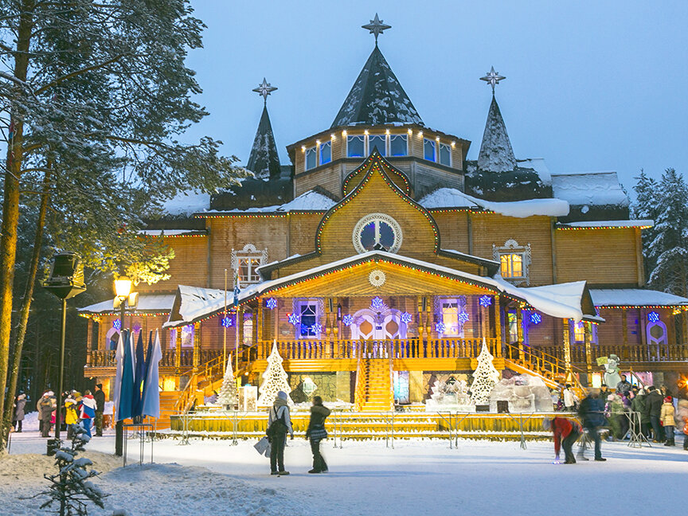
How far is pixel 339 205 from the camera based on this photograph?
109 ft

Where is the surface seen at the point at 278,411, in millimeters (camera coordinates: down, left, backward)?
(2717, 1163, -14153)

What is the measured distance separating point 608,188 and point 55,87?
29.0 meters

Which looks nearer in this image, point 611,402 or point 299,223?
point 611,402

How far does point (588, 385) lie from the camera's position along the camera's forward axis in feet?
98.4

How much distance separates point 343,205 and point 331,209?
1.84ft

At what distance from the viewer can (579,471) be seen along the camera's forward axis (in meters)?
13.8

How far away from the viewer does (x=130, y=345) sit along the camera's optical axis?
48.8 feet

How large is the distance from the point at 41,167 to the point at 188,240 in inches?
837

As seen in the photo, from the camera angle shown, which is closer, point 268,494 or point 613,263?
point 268,494

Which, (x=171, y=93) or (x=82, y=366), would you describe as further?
(x=82, y=366)

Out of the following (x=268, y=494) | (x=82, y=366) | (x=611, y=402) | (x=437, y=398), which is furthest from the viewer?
(x=82, y=366)

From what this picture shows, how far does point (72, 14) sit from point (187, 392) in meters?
14.5

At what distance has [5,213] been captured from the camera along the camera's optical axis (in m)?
14.7

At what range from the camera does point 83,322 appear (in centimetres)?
5423

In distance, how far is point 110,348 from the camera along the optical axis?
3674cm

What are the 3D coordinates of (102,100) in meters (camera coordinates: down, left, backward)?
(-3.31, 5.09, -16.88)

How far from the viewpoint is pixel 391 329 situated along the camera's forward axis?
32255mm

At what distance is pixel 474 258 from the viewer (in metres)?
31.6

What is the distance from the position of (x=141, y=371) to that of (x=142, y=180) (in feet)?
13.8

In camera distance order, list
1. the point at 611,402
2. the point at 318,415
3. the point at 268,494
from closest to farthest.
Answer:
the point at 268,494 < the point at 318,415 < the point at 611,402

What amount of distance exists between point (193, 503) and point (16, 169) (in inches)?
316

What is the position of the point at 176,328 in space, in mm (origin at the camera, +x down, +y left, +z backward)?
(2859, 6796, -32457)
